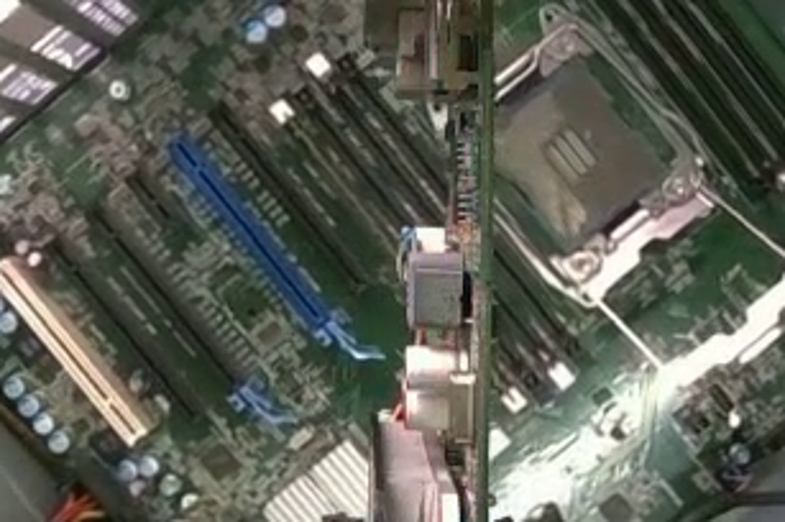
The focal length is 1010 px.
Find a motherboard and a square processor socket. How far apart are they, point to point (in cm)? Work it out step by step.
Motherboard: at (167, 264), depth ≈ 39.3 cm
Square processor socket: at (566, 149), depth ≈ 39.1 cm
Difference in the image plane ≈ 16.1 cm
Depth difference = 39.3 − 39.1 = 0.2 cm
Straight-line distance = √(difference in the image plane² + depth difference²) = √(16.1² + 0.2²) = 16.1 cm
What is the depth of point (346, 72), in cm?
38.4
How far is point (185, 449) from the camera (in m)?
0.395
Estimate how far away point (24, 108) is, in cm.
37.8
